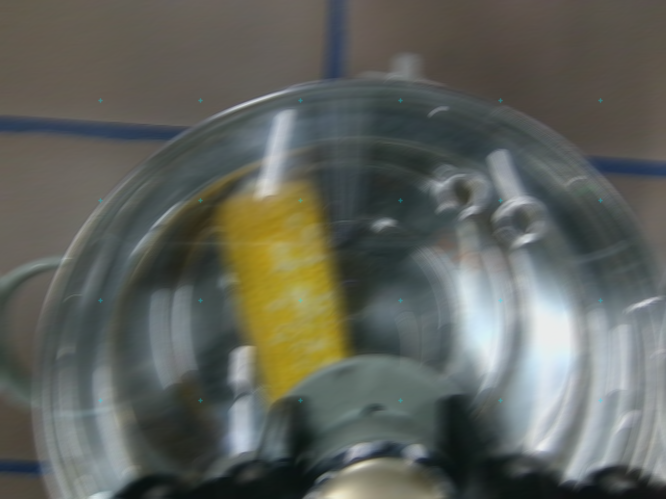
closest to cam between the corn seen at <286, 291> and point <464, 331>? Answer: corn seen at <286, 291>
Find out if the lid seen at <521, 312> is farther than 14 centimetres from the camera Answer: yep
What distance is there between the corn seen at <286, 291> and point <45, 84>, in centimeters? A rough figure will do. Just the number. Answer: 21
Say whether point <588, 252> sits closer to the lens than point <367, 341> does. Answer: yep
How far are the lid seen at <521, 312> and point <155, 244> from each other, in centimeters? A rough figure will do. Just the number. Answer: 18
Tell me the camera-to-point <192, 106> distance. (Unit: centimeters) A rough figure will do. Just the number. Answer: 31
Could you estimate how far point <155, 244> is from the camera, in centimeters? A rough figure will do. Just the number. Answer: 20
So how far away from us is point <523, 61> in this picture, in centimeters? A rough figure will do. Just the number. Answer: 31
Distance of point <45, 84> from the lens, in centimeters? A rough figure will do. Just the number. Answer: 30
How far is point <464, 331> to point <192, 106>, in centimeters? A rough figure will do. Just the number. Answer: 22
